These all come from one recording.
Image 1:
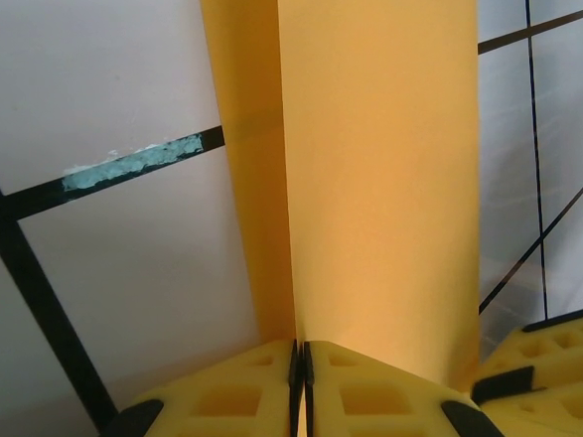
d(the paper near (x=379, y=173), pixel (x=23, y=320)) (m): 0.085
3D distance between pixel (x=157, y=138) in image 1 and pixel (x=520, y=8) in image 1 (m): 0.165
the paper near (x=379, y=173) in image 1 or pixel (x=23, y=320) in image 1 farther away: paper near (x=379, y=173) in image 1
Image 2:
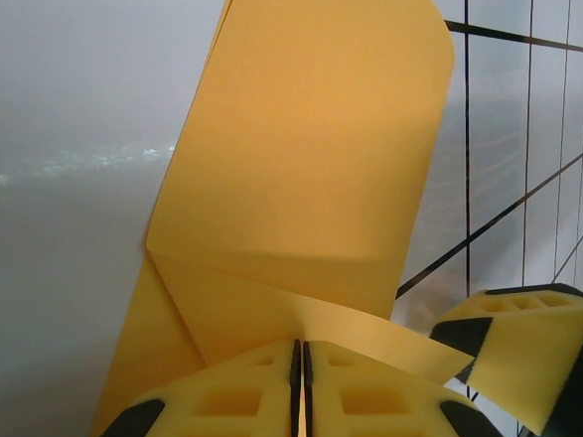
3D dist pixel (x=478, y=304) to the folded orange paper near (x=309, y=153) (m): 0.103
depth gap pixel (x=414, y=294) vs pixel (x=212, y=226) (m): 0.073
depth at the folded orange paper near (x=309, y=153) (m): 0.109
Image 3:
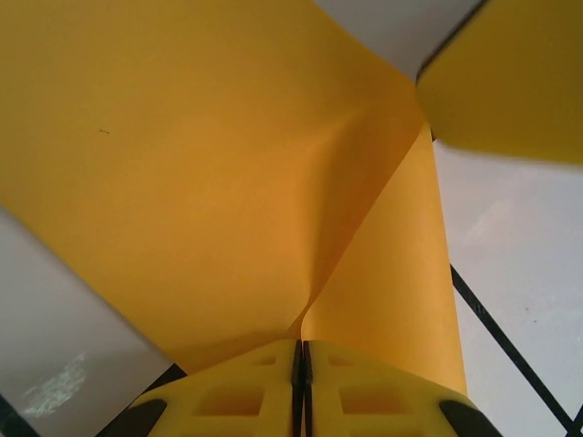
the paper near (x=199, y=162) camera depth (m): 0.095
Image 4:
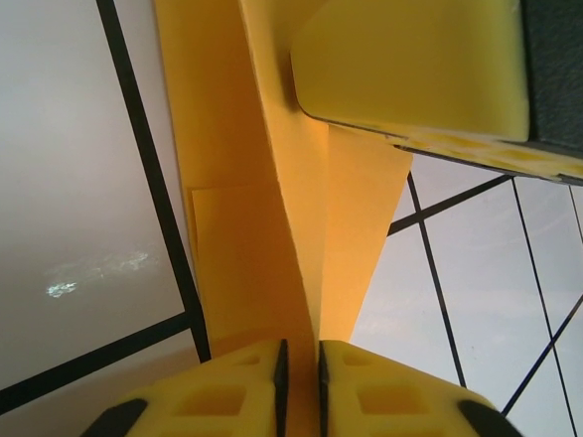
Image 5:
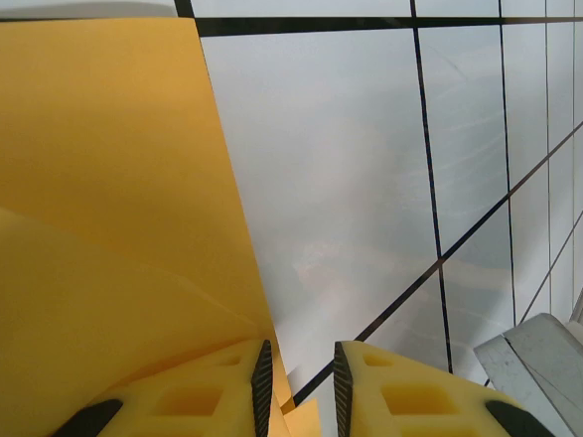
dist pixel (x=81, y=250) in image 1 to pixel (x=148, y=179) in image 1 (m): 0.016
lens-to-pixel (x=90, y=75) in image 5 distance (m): 0.066
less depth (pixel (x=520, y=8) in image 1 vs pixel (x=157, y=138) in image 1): pixel (x=157, y=138) in image 1
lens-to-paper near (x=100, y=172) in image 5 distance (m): 0.068
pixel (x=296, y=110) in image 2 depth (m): 0.104
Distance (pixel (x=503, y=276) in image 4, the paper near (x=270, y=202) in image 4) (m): 0.154
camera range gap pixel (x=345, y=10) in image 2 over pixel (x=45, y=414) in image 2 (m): 0.044
